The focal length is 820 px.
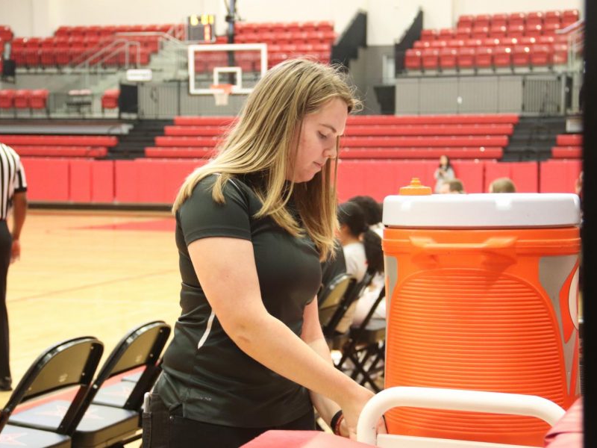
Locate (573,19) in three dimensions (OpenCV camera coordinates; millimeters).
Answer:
(6541, -4872, 19449)

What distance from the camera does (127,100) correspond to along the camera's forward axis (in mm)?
21151

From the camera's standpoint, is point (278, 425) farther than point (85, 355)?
No

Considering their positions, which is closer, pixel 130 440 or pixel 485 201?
pixel 485 201

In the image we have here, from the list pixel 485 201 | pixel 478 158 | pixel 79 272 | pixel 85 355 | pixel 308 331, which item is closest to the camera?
pixel 485 201

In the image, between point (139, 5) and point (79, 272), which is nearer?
point (79, 272)

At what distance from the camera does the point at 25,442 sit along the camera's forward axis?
292 centimetres

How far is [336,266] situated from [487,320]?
3047 millimetres

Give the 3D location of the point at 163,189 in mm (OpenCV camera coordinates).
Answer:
(-3014, -777, 18415)

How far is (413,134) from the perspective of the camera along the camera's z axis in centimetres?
1873

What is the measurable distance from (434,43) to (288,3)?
195 inches

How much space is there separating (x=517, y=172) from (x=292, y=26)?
9015 millimetres

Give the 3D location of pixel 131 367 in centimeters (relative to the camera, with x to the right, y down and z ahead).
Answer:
(-66, 57, 328)

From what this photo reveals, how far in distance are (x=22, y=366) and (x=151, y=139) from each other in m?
15.3

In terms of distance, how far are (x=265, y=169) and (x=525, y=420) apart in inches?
28.9

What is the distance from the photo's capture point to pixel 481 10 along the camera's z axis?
21.3 m

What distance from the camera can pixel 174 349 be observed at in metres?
1.79

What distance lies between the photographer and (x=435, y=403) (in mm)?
1411

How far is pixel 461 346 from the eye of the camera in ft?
5.43

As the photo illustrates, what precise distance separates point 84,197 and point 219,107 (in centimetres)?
447

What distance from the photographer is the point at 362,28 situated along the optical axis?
21.5 meters

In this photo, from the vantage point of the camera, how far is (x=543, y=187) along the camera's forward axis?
15.6 metres

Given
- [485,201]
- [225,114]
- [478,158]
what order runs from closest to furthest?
1. [485,201]
2. [478,158]
3. [225,114]
